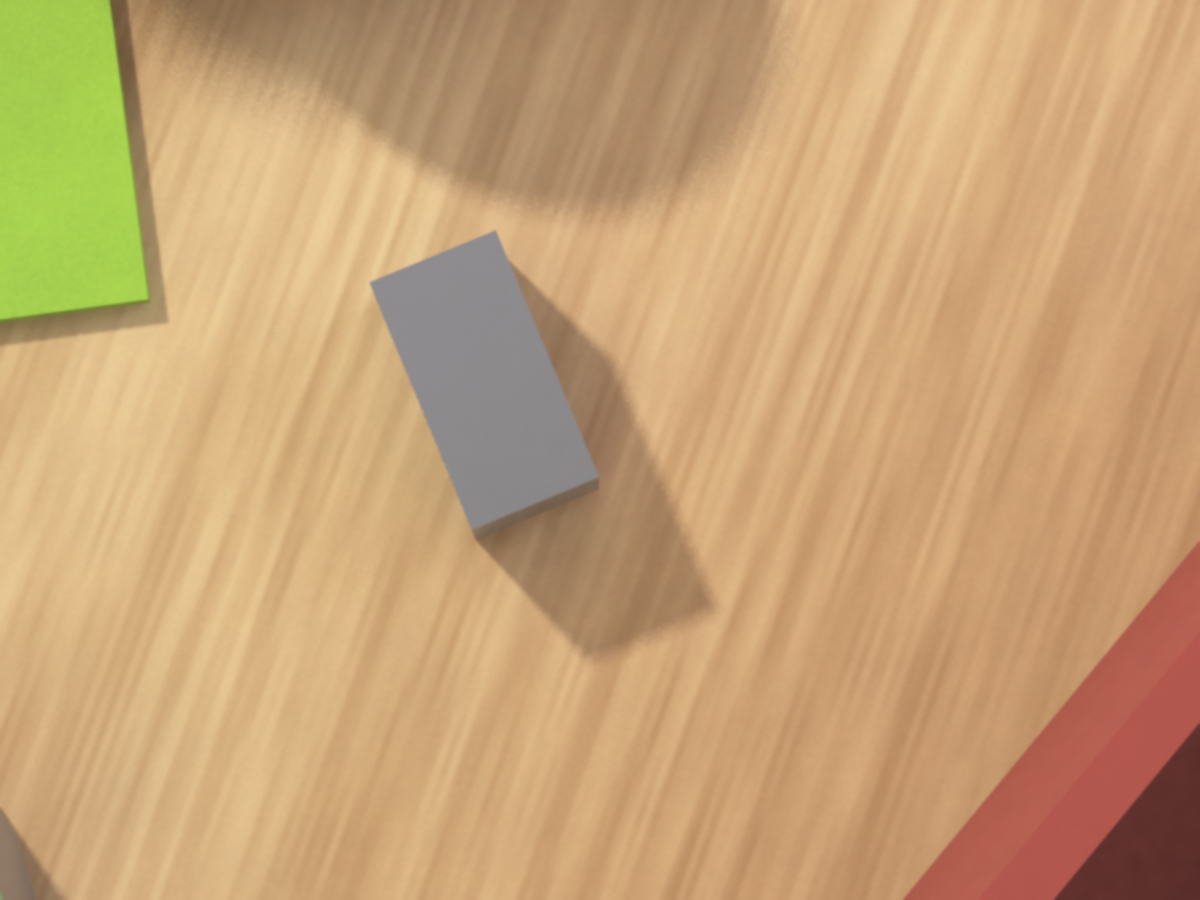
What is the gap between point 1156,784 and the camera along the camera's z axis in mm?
689

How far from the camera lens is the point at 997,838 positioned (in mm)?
615

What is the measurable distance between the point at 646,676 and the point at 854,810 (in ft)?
0.127

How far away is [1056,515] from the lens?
69.6 centimetres

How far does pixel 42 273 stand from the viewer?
2.277 feet

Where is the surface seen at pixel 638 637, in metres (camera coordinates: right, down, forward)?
(0.006, 0.029, 0.694)

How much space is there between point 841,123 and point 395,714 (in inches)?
4.60

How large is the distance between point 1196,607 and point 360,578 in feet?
0.487

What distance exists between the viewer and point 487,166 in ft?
2.297

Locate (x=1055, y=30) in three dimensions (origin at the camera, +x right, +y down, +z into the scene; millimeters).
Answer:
(72, -67, 702)

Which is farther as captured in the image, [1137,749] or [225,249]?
[225,249]

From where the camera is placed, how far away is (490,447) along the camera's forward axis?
67.3 centimetres

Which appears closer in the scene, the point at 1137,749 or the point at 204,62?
the point at 1137,749

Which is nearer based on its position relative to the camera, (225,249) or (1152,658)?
(1152,658)

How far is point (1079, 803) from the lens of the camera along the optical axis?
0.572 m

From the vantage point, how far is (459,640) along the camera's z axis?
694 mm

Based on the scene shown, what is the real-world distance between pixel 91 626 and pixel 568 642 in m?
0.075
